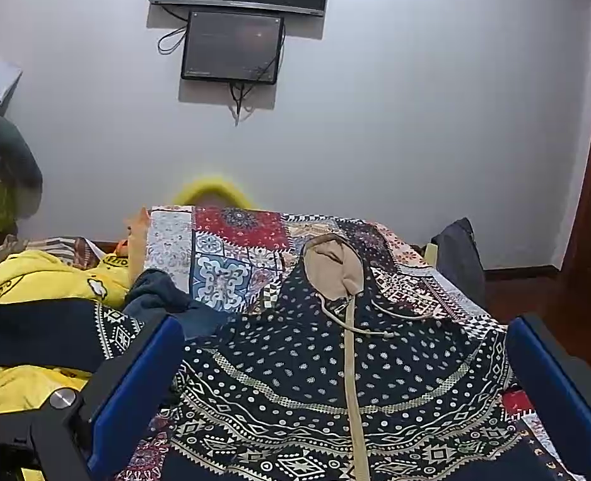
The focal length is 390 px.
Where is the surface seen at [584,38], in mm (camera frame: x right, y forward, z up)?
(1709, 1600, 1197)

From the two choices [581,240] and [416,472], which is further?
[581,240]

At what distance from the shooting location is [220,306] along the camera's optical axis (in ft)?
2.52

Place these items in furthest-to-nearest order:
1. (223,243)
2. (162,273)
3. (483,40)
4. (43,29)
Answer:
(483,40), (43,29), (223,243), (162,273)

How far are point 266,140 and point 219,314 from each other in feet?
3.37

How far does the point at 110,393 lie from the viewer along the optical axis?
80 millimetres

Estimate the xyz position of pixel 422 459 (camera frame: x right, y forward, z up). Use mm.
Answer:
(125, 346, -236)

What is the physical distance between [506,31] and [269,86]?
1241mm

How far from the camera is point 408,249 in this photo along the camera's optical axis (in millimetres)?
1057

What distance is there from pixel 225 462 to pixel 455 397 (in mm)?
315

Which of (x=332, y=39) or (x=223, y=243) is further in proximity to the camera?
(x=332, y=39)

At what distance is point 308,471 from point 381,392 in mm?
184

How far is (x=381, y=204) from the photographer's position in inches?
70.59

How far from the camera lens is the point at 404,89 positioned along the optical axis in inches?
62.67

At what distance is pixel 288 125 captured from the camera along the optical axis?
1.58m

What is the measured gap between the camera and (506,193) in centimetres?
189.5

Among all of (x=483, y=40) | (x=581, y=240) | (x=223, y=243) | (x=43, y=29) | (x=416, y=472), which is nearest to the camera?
(x=416, y=472)

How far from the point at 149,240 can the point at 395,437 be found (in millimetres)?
595

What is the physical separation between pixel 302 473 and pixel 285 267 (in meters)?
0.57

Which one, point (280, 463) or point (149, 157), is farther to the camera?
point (149, 157)

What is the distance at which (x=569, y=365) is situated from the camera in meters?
0.08

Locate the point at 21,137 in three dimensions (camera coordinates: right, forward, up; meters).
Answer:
(-1.135, 1.249, 0.376)

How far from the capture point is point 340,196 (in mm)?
1742
